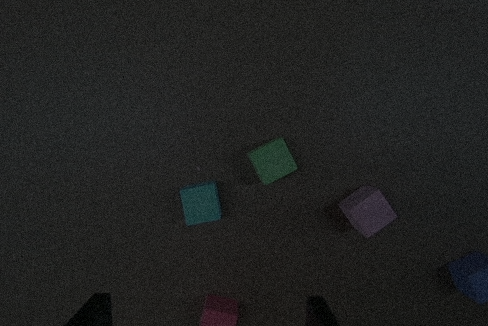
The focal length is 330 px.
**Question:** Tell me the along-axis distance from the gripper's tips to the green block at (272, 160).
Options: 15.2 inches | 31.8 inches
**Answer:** 15.2 inches

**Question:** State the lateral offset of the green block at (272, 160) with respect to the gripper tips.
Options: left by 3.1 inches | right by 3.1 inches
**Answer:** right by 3.1 inches

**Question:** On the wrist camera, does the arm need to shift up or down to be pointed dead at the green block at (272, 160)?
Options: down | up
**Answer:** up

